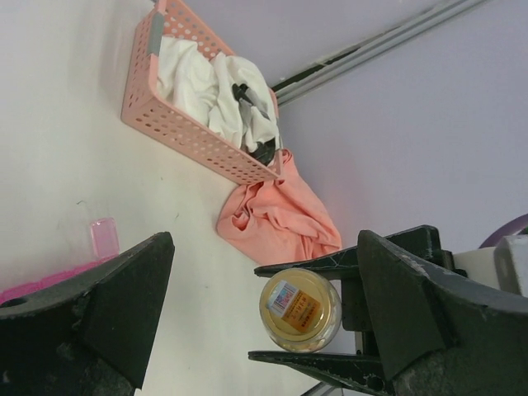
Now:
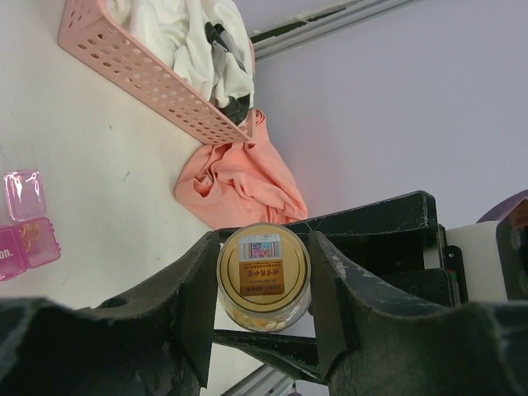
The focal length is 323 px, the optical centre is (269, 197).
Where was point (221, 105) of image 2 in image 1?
[251, 150]
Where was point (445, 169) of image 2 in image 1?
[471, 185]
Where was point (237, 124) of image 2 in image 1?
[266, 164]
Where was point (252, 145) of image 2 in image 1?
[282, 181]
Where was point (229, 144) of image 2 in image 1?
[261, 182]
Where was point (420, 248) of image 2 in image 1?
moved
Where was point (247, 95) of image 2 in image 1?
[273, 138]
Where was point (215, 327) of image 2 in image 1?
[264, 349]
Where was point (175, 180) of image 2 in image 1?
[216, 218]
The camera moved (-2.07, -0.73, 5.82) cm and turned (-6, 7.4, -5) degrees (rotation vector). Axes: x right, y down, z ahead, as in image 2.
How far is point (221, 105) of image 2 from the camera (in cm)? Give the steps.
In image 1: (251, 150)
Lens distortion: small
With the camera's turn undone = (251, 150) rotated by (6, -7.4, 5) degrees = (214, 110)
Shift in x = 214 - 221 = -7 px, too small to triangulate
Depth by eye ≈ 47.7 cm
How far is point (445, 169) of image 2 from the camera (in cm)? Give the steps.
In image 1: (471, 185)
Lens distortion: small
With the camera's turn undone = (471, 185) rotated by (6, -7.4, 5) degrees = (420, 168)
Shift in x = 420 - 445 = -25 px
Pixels from centre = 420 - 269 = 151 px
Depth = (focal length × move right - pixels from centre × move ahead) / shift = (323 × (-2.07) - 151 × 5.82) / (-25) = (-668.61 - 878.82) / (-25) = -1547.43 / (-25) = 61.9 cm
